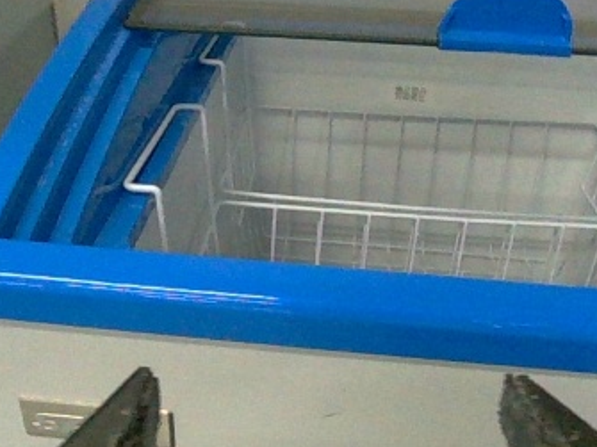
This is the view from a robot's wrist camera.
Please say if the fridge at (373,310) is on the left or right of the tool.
Right.

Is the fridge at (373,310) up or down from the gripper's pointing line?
Down.

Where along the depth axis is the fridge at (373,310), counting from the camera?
~10.9 inches.

